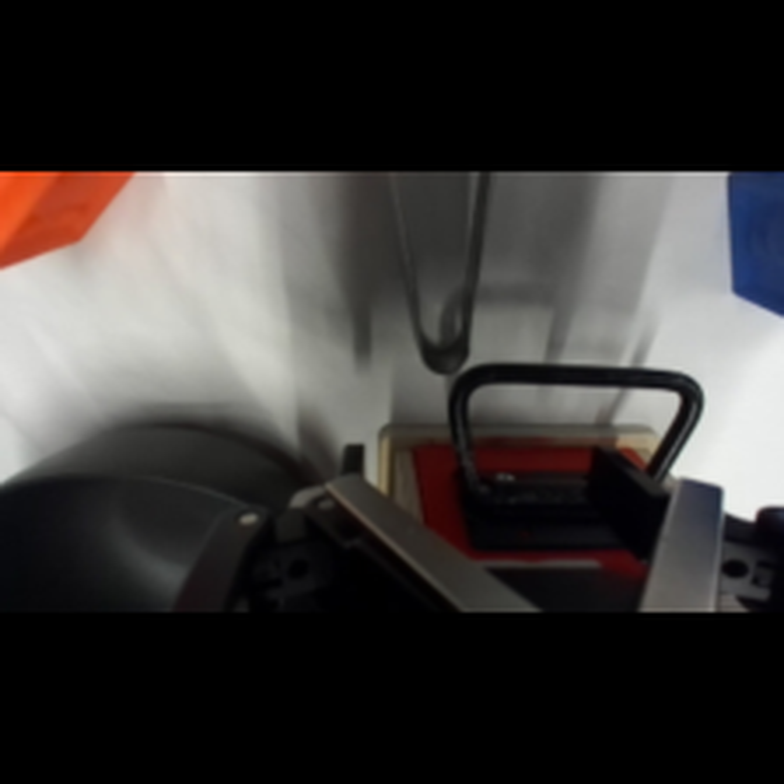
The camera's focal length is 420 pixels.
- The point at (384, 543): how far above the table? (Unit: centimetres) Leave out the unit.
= 12.9
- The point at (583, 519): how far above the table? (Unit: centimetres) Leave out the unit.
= 5.8
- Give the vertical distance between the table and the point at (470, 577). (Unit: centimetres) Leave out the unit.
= 14.0
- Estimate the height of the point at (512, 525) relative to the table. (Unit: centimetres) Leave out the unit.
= 6.1
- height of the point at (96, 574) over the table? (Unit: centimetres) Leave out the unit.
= 1.8
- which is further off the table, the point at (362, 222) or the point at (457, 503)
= point at (457, 503)
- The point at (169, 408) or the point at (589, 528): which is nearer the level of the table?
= point at (169, 408)
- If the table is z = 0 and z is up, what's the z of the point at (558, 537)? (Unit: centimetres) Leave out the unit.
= 6.7
